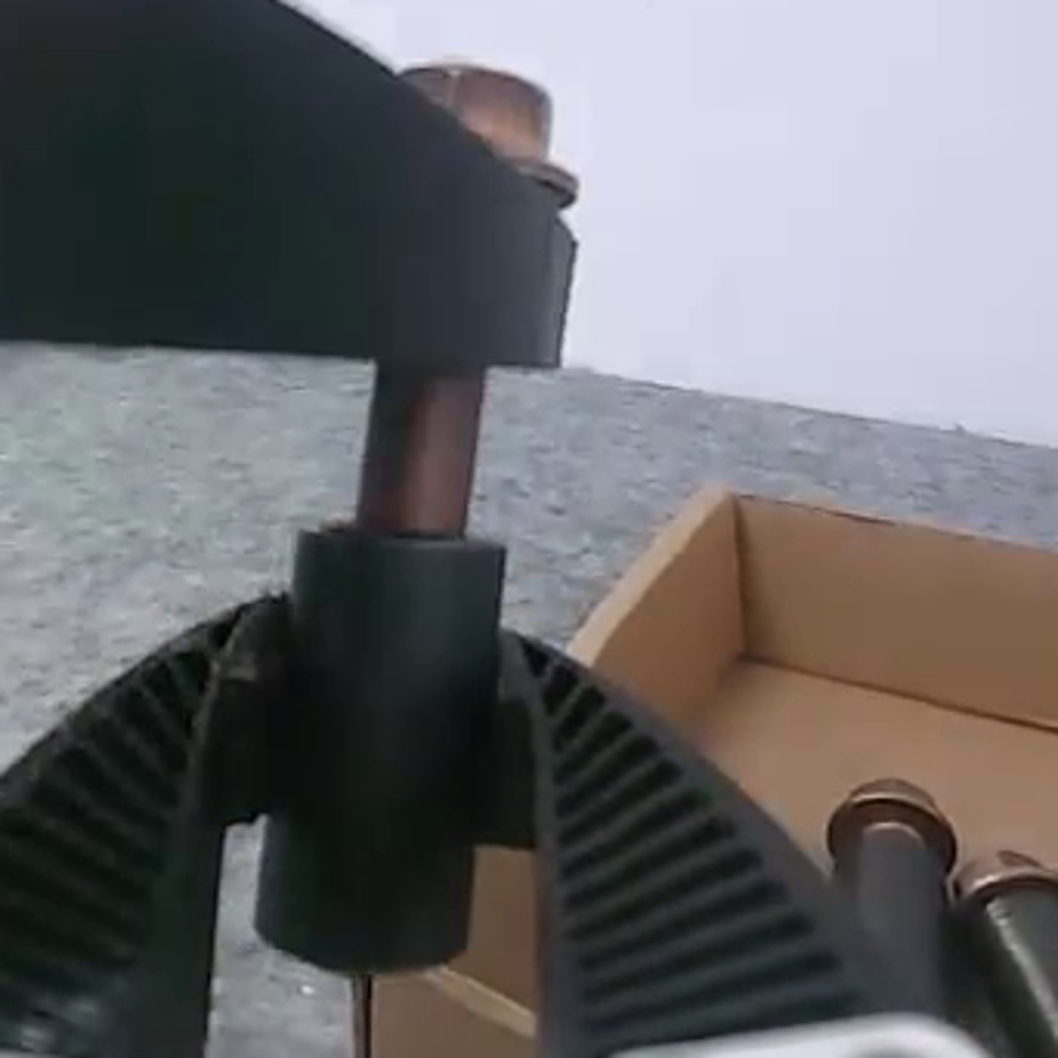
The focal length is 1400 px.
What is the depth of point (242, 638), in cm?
11.8
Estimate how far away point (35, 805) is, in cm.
9.5
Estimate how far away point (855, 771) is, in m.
0.26
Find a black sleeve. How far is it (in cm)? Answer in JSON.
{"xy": [375, 805], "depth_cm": 11.4}
